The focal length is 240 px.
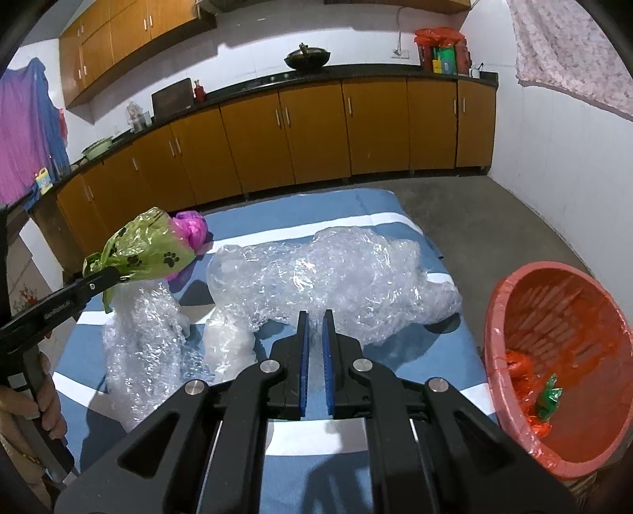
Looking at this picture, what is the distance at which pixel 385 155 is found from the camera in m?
1.48

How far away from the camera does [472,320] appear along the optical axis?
2.322ft

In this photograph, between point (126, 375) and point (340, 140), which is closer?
point (126, 375)

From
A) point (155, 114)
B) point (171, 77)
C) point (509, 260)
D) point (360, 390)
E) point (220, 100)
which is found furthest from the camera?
point (155, 114)

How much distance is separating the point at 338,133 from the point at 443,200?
0.77 meters

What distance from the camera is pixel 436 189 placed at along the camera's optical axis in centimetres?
144.9

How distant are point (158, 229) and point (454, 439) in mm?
265

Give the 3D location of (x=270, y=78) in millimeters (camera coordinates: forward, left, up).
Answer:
(1270, 306, 1181)

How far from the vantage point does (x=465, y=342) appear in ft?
0.57

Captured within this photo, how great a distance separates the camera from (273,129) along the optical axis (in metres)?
1.34

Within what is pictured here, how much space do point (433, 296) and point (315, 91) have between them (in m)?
1.46

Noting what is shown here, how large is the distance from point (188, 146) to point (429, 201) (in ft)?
5.21

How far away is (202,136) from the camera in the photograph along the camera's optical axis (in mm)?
1317

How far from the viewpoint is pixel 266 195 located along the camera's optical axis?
5.461 feet

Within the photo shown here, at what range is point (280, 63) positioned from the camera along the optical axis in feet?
4.77

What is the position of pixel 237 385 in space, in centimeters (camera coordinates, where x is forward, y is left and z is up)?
(6.5, 2.4, -3.9)

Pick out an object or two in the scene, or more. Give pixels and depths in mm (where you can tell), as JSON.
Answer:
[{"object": "large bubble wrap sheet", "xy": [336, 273]}, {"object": "red basket", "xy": [495, 316], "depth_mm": 183}]

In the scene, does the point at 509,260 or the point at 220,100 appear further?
the point at 220,100
